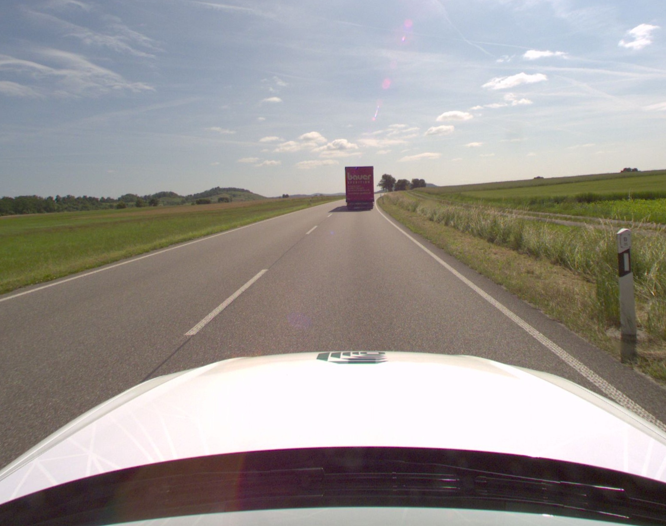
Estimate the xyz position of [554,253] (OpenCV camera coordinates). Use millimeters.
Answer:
(4788, -206, 9003)

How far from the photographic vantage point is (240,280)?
7.69 meters

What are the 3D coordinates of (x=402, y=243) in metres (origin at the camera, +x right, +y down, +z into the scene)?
(2.14, -0.61, 12.81)

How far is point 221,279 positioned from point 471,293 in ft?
14.5

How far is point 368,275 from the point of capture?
7912mm

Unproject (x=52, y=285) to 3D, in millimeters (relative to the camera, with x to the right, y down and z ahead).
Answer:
(-5026, 374, 7868)

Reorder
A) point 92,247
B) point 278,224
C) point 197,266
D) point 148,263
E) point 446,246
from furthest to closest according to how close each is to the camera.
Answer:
point 92,247, point 278,224, point 446,246, point 148,263, point 197,266

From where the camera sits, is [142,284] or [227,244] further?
[227,244]

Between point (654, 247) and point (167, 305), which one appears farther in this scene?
point (654, 247)

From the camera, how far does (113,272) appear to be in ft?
30.4

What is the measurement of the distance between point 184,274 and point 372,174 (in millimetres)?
29134

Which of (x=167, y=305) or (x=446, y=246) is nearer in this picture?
(x=167, y=305)

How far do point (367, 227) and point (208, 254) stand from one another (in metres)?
9.10

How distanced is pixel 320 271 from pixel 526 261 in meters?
4.43

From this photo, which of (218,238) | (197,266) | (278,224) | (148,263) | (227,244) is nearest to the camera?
(197,266)

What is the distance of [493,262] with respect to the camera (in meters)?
8.93

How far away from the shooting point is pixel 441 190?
71.6 metres

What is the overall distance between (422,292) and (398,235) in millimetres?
8696

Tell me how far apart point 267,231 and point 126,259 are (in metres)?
7.56

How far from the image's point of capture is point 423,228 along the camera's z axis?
17.2 meters

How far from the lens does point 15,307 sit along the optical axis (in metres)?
6.43

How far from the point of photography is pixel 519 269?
7.99 m

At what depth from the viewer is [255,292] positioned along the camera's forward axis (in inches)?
264
